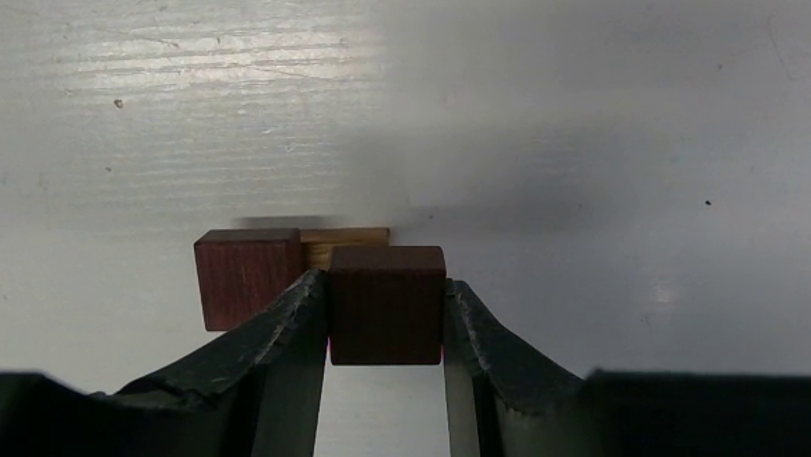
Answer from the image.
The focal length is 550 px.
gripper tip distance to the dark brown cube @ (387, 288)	11 mm
